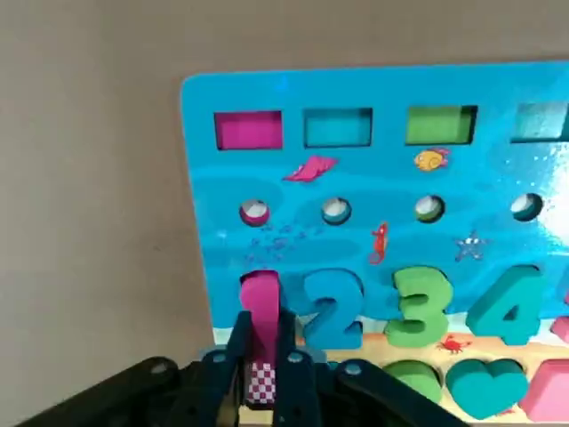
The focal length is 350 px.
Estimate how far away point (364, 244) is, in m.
0.143
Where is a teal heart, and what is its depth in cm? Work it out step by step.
Pixel: (484, 389)
Opposite edges: (454, 399), (519, 367)
Apparent span = sqrt((519 - 454)**2 + (399 - 367)**2) = 72 px
True span ~ 3.4 cm
Depth = focal length * true span / apparent span = 350 * 3.4 / 72 = 16.5 cm
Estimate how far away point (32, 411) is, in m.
0.194
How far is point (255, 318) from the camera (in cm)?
14.3
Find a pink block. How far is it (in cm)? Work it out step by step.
Pixel: (260, 285)
Opposite edges: (259, 270), (259, 363)
Apparent span = 363 - 270 = 93 px
True span ~ 4.0 cm
Depth = focal length * true span / apparent span = 350 * 4.0 / 93 = 15.1 cm
